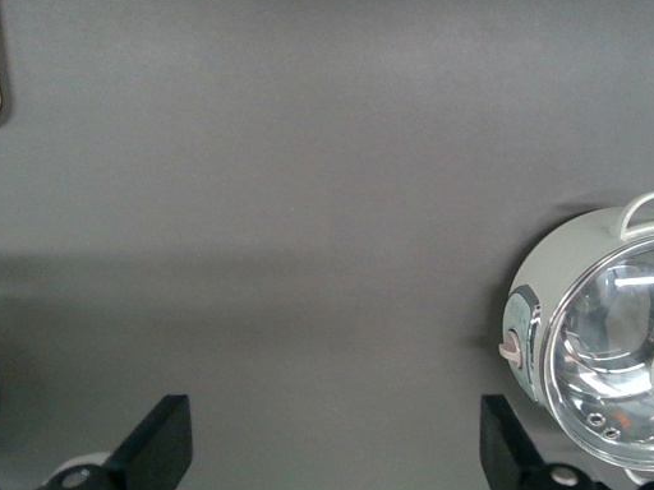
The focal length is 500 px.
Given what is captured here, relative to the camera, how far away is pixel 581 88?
0.509 metres

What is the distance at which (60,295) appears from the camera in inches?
24.13

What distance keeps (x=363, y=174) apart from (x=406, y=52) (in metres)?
0.136

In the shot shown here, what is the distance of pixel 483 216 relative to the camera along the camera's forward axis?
1.809 feet

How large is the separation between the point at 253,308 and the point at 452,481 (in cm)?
34.8

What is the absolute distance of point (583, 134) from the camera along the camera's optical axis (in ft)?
1.708

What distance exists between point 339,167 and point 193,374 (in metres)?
0.315

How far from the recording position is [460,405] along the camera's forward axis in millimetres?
613

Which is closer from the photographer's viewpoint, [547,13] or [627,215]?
[627,215]

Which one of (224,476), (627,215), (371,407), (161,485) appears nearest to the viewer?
(161,485)

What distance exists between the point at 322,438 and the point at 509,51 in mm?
511

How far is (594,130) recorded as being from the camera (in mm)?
519

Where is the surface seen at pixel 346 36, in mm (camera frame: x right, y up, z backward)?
(21, 220, -515)

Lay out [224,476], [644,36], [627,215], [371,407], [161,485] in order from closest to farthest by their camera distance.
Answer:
[161,485]
[627,215]
[644,36]
[371,407]
[224,476]

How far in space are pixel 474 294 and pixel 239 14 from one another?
1.327ft

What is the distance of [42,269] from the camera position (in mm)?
606

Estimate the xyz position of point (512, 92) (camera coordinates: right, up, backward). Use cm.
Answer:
(20.0, 16.4, -51.6)

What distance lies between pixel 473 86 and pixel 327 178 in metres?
0.186

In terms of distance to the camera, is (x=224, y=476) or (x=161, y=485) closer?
(x=161, y=485)

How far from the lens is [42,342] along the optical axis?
0.631m

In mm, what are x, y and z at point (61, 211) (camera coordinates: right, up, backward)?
(-305, 39, -586)

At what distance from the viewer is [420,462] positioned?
25.09 inches

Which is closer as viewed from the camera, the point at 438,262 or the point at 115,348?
the point at 438,262
